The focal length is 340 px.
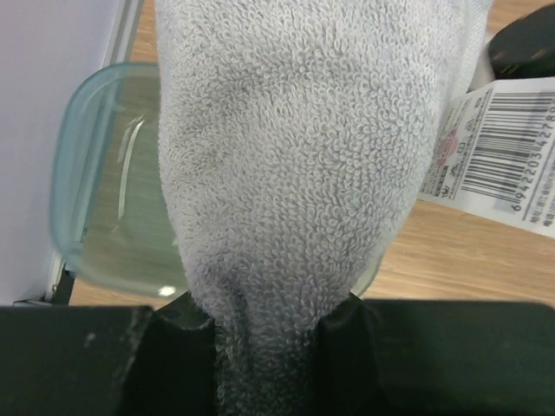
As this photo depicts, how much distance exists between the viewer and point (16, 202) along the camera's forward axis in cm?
39.6

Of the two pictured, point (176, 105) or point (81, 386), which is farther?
point (176, 105)

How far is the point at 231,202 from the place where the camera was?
7.3 centimetres

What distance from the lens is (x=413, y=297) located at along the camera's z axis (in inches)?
16.63

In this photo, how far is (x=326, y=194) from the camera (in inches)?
2.79

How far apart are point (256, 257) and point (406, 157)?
39 mm

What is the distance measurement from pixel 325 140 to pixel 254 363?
0.05 m

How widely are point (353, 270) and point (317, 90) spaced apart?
0.04 meters

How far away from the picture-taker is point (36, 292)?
452mm

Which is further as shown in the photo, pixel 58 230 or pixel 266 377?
pixel 58 230

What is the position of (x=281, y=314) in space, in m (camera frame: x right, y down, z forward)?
(0.001, 0.022, 0.072)

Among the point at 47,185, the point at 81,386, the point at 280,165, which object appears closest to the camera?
the point at 81,386

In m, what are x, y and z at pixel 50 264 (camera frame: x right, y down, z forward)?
(-0.304, 0.073, 0.449)

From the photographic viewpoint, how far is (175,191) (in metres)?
0.08

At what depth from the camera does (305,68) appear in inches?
2.76

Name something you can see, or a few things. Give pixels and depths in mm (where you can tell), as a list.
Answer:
- grey towel (286, 172): 70 mm
- white paper label (508, 147)

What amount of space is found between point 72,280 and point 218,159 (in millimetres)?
469

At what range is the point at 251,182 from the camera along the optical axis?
0.07 meters
